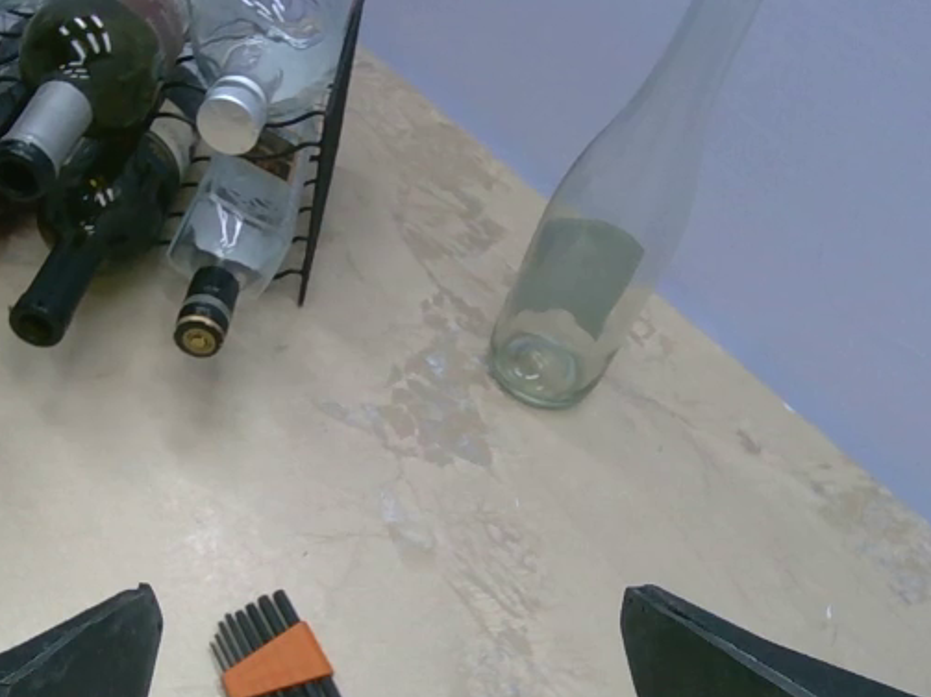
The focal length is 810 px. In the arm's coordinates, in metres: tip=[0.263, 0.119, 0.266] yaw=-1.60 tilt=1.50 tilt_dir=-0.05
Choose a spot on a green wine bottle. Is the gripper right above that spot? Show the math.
Green wine bottle: at (108, 30)
Spot straight below the gripper: below the picture
Gap right in the picture ~ -0.138 m
Gap up in the picture ~ 0.372 m
Picture right, in the arm's axes = (cos(yaw), sin(yaw)) = (cos(-1.60), sin(-1.60)) = (-0.029, -1.000)
Picture up, in the arm's axes = (-sin(yaw), cos(yaw)) = (1.000, -0.029)
Move = gap right * picture right + gap up * picture up = -0.138 * (-0.029, -1.000) + 0.372 * (1.000, -0.029) = (0.376, 0.127) m
New position = tip + move = (0.263, 0.119) + (0.376, 0.127) = (0.639, 0.246) m
Length of the move = sqrt(0.376**2 + 0.127**2) = 0.397 m
Lined up (within 0.02 m)? 0.397 >= 0.02, so no
